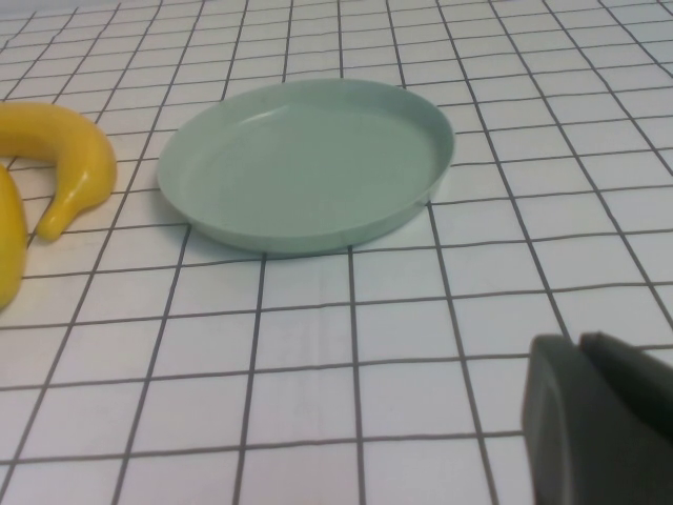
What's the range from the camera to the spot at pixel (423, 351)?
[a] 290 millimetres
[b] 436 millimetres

[a] 290 millimetres

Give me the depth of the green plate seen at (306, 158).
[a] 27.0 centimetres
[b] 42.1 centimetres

[b] 42.1 centimetres

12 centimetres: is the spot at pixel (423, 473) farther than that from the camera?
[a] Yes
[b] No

[a] Yes

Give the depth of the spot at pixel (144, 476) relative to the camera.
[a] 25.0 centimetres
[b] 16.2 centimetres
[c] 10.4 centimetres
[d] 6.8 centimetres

[a] 25.0 centimetres

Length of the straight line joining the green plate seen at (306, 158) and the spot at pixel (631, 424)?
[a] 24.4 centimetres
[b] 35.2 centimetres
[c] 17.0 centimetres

[b] 35.2 centimetres

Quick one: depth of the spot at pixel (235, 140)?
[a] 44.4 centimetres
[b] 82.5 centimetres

[a] 44.4 centimetres

